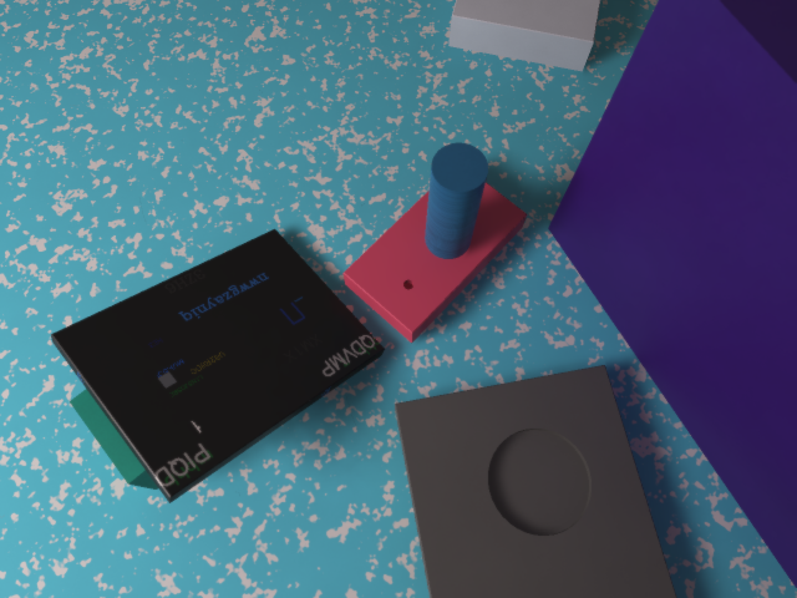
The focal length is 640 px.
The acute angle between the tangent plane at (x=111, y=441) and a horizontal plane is 0°.
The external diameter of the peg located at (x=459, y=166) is 2 cm.
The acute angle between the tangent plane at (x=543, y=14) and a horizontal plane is 0°.
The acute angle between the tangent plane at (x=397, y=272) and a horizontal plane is 0°.
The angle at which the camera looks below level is 69°.
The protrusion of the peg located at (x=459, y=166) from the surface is 6 cm.
